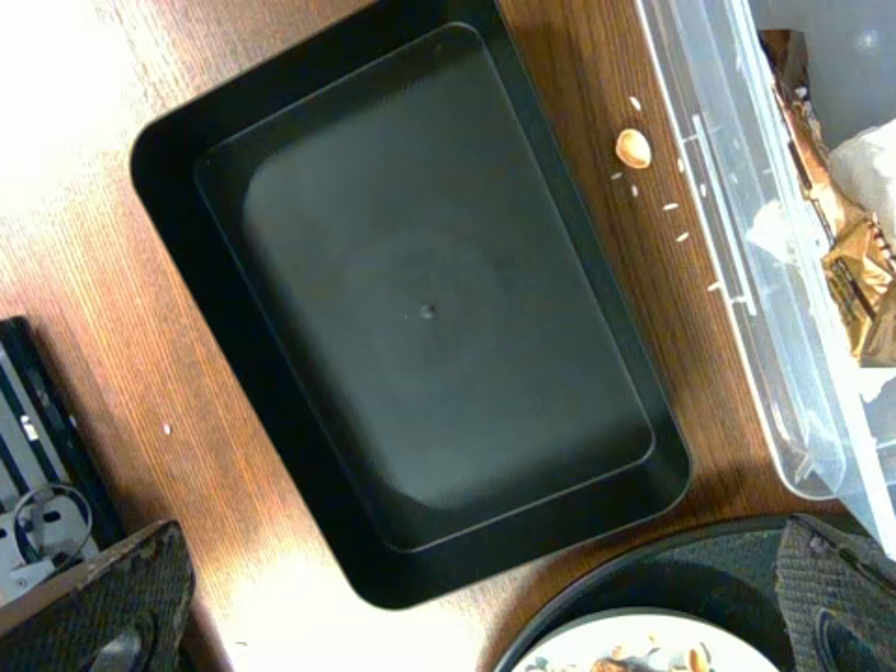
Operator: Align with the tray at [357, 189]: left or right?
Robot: Left, judging by the image.
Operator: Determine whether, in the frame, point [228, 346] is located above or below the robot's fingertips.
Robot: In the frame, point [228, 346] is above the robot's fingertips.
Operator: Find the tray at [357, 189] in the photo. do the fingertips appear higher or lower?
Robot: The fingertips are lower in the photo.
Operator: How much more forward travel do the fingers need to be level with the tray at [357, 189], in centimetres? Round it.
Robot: 25 centimetres from the fingertips.
